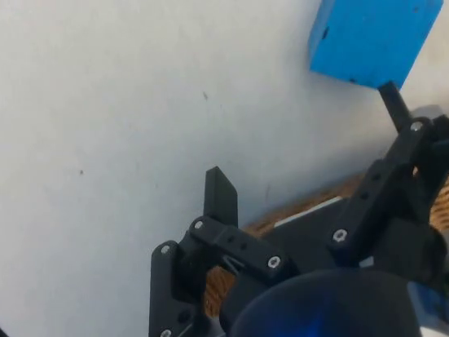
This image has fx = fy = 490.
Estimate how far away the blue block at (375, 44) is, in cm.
25.6
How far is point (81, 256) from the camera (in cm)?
41.8
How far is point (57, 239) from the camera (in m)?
0.410
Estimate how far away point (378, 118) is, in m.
0.321
